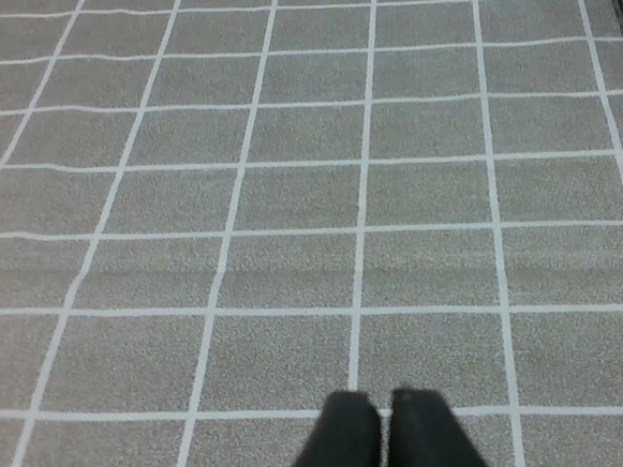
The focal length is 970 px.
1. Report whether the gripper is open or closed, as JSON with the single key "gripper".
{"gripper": "closed"}
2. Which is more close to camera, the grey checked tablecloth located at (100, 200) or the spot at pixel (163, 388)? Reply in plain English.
The nearer one is the spot at pixel (163, 388).
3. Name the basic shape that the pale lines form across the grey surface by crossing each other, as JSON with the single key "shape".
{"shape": "rectangle"}
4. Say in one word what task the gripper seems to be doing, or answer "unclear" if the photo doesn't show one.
unclear
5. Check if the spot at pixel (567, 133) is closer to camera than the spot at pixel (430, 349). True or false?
False.
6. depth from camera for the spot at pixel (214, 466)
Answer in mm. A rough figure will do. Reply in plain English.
276 millimetres or so.
